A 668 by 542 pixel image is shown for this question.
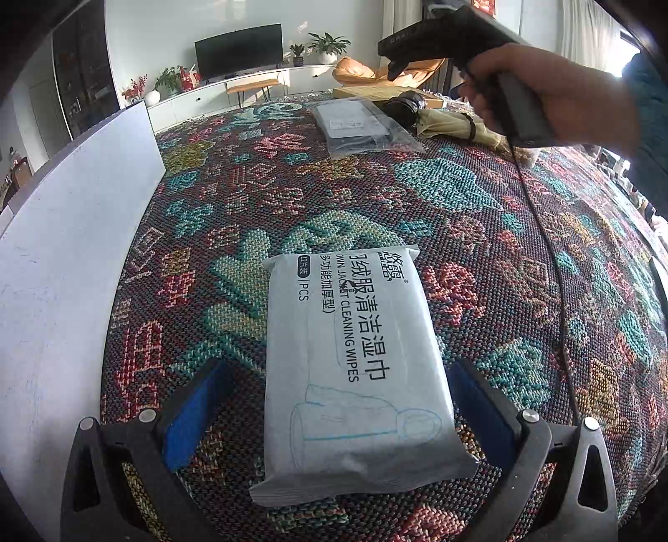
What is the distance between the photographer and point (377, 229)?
166mm

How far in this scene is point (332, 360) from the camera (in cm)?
8.9

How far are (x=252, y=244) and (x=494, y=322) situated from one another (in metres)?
0.153

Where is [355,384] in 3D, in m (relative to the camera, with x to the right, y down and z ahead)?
(0.006, 0.033, 0.083)

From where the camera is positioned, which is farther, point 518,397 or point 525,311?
point 525,311

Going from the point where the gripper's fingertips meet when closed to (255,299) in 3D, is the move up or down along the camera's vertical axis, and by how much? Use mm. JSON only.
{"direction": "up", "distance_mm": 28}

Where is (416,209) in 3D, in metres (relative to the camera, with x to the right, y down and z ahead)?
(0.059, -0.059, 0.181)

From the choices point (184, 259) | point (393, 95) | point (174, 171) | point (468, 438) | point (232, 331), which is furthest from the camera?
point (393, 95)

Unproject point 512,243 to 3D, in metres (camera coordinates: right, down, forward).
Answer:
(0.134, -0.033, 0.162)

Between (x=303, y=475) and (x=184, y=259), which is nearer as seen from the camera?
(x=303, y=475)

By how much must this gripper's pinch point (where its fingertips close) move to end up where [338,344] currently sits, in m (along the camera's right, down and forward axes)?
(0.000, -0.014, -0.037)

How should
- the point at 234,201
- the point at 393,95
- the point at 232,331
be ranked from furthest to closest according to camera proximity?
1. the point at 393,95
2. the point at 234,201
3. the point at 232,331

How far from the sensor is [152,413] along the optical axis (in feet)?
0.201

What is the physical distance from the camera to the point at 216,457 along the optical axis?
0.275 feet

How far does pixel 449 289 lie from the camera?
13.8 centimetres

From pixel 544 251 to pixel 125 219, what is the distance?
35.1cm

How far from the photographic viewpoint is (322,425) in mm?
75

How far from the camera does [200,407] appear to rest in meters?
0.078

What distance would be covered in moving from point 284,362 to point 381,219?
0.122m

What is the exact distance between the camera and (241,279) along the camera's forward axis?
14.0cm

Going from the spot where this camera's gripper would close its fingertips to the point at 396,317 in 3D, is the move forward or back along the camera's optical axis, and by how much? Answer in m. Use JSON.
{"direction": "back", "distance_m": 0.031}

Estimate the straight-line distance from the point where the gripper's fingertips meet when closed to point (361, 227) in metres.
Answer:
0.084

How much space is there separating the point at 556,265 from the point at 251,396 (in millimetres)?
227

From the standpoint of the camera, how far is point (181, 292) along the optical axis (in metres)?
0.134

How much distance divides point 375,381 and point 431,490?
0.191 ft

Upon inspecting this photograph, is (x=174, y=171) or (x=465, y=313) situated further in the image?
(x=174, y=171)

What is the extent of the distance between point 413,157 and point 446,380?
228 mm
